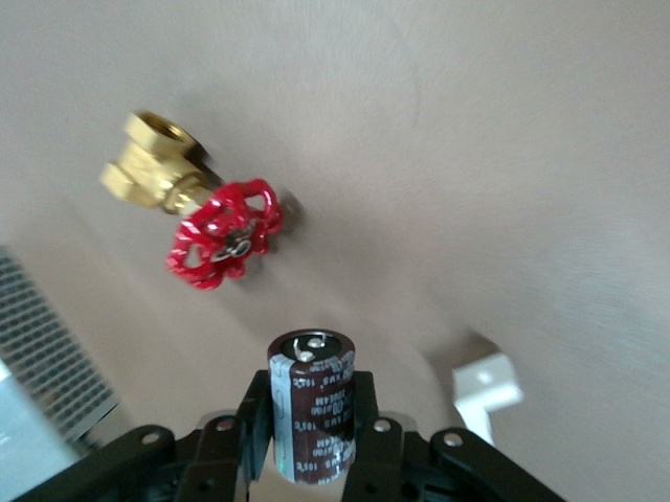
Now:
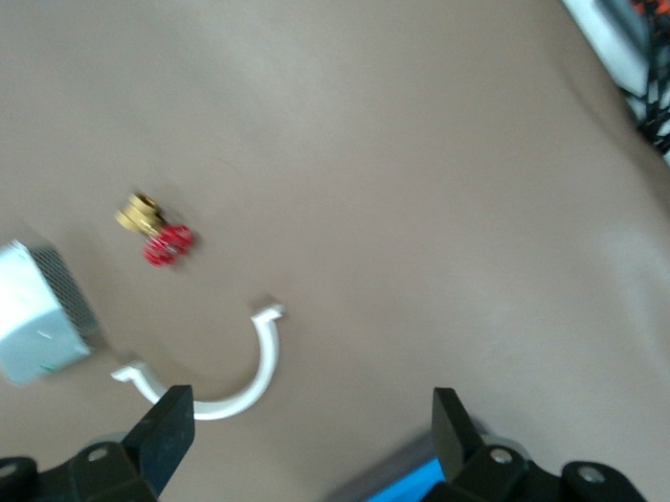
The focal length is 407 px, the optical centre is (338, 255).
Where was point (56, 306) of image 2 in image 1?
[2, 385]
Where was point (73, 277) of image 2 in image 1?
[50, 309]
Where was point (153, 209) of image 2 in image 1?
[179, 146]
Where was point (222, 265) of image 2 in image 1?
[353, 269]
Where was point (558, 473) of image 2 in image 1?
on the gripper
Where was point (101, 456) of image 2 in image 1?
on the gripper
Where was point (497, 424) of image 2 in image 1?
out of view
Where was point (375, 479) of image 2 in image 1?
out of view
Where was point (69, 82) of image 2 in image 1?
out of view
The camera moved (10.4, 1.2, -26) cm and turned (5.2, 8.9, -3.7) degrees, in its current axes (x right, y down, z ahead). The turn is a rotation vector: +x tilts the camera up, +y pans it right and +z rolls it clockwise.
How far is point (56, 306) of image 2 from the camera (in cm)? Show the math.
In image 1: (2, 385)
Lens distortion: small
With the camera's turn undone = (2, 385) rotated by (-5.2, -8.9, 3.7) degrees = (-148, 424)
Disparity in x = -148 − 56 = -204 px
Pixels from centre = -148 − 338 = -486 px
Depth = (focal length × move right − pixels from centre × move ahead) ÷ disparity = (407 × 10.4 − (-486) × (-26)) ÷ (-204) = (4232.8 − 12636) ÷ (-204) = -8403.2 ÷ (-204) = 41.2 cm
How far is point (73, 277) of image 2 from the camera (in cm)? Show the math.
In image 1: (50, 309)
Lens distortion: small
With the camera's turn undone = (50, 309) rotated by (-5.2, -8.9, 3.7) degrees = (-68, 334)
Disparity in x = -68 − 73 = -141 px
Pixels from centre = -68 − 338 = -406 px
Depth = (focal length × move right − pixels from centre × move ahead) ÷ disparity = (407 × 10.4 − (-406) × (-26)) ÷ (-141) = (4232.8 − 10556) ÷ (-141) = -6323.2 ÷ (-141) = 44.8 cm
